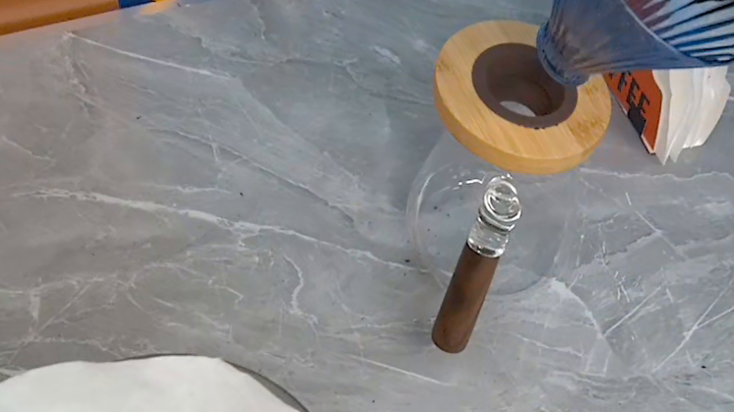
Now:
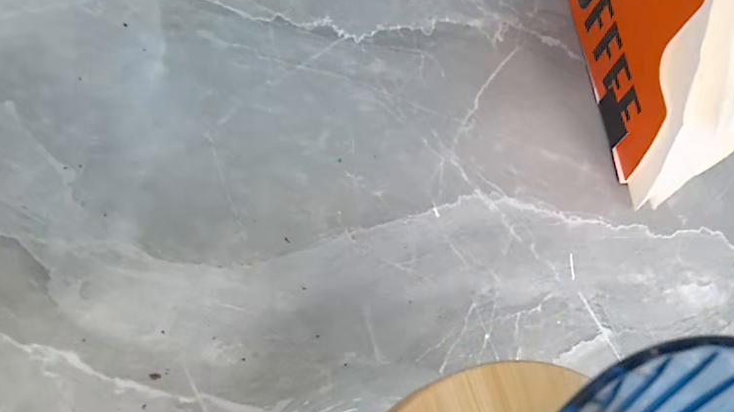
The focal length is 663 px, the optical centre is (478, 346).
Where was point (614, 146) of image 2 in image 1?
[641, 134]
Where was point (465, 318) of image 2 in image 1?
[566, 228]
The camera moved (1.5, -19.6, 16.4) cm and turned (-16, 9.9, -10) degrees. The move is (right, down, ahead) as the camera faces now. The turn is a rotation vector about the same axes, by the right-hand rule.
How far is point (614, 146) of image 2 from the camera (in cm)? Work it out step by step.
In image 1: (641, 134)
Lens distortion: small, but non-square pixels can throw off triangulation
Depth ≈ 33.5 cm
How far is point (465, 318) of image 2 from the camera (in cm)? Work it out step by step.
In image 1: (566, 228)
Lens distortion: small, but non-square pixels can throw off triangulation
Depth ≈ 28.9 cm
